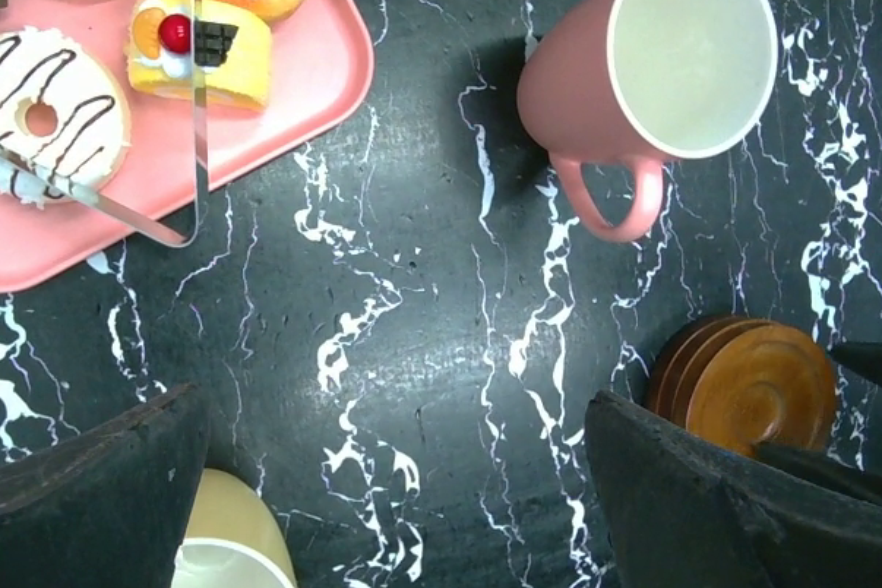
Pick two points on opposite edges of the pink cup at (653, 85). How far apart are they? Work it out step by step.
True span ≈ 8.5 cm
Opposite edges: (576, 7), (720, 153)
Span in the image = √((720 - 576)² + (153 - 7)²) = 205 px
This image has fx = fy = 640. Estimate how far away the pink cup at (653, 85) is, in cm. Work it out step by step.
Depth = focal length · true span / span in the image = 640 · 8.5 / 205 = 26.5 cm
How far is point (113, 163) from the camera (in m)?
0.27
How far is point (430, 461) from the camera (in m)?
0.35
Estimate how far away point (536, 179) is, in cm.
34.8
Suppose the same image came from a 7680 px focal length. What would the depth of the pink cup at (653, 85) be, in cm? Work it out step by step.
Depth = focal length · true span / span in the image = 7680 · 8.5 / 205 = 318.4 cm
